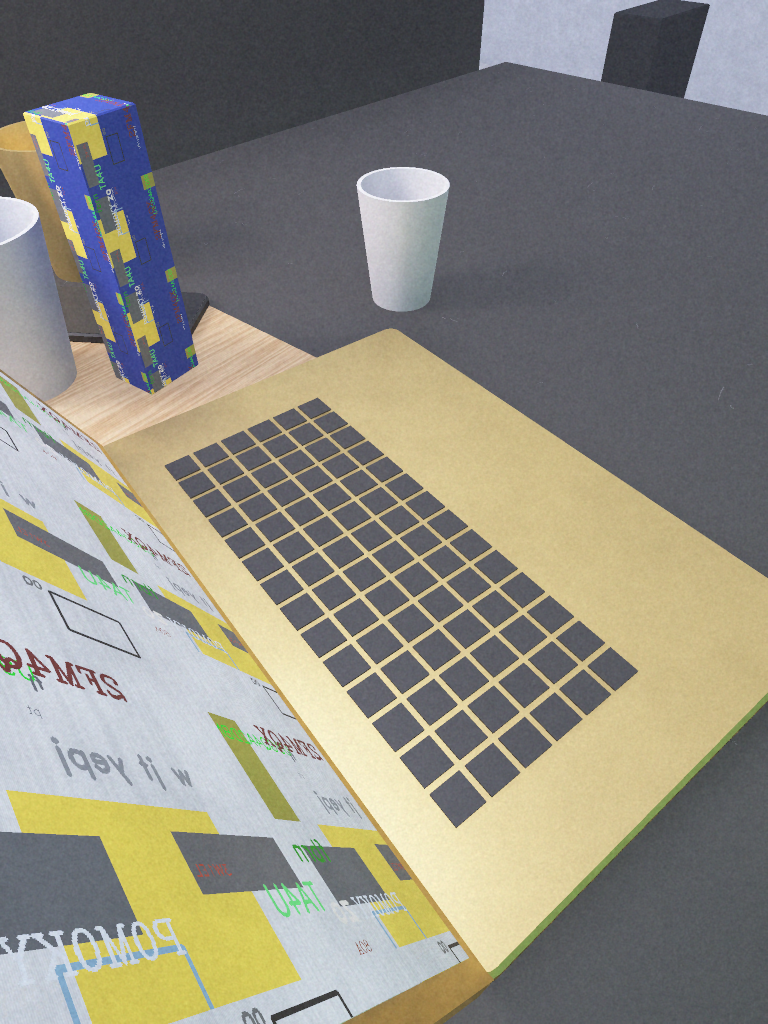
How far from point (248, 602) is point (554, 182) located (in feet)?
2.113

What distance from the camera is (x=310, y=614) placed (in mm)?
324

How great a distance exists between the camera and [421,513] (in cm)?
37.1

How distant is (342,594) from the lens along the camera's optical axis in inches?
13.10

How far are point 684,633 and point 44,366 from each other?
1.402 ft

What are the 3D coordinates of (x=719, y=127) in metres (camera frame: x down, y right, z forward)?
(-0.509, 0.444, 0.878)

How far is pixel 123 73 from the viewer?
0.764 metres

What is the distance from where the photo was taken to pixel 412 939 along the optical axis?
193 mm

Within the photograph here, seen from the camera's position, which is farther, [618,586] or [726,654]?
[618,586]

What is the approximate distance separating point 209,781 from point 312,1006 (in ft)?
0.187

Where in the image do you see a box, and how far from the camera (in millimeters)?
(116, 234), 396 millimeters

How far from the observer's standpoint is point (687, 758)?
27.4cm

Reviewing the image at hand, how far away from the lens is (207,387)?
0.478 metres

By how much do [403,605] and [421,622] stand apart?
1.4cm

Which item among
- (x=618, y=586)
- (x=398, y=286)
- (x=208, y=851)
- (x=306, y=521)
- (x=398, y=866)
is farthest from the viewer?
(x=398, y=286)

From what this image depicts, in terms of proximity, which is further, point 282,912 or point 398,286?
point 398,286

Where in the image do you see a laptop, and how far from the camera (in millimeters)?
[334, 694], 296 millimeters

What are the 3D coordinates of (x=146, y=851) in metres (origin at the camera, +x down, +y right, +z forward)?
(0.063, -0.044, 0.124)

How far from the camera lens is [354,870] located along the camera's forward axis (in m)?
0.199
